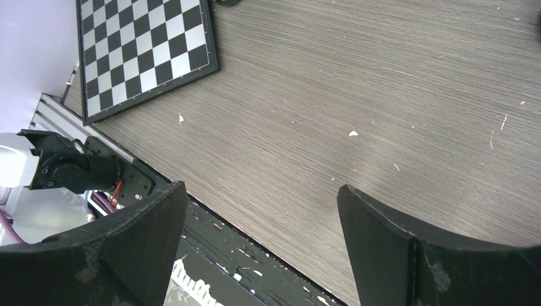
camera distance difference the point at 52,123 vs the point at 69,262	21.4 in
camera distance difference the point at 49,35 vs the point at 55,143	7.2 in
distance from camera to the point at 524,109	11.1 in
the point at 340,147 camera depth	13.9 in
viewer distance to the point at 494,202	11.2 in
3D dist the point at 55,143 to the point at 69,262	16.8 in
